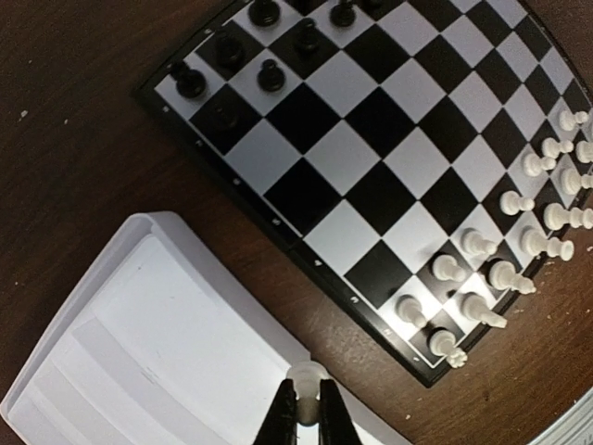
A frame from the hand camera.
### Please report the distance between the lens and point (x=554, y=147). [metres]
Approximately 0.167 m.

### Camera-wise, point (x=113, y=398) or point (x=102, y=26), which is closer?
Point (x=102, y=26), by the look of it.

### Find the distance between point (x=330, y=348) and the camera. [metres]
0.201 m from the camera.

### Could you estimate how far point (x=487, y=40) is from the camera, in metres?
It's 0.165 m away.

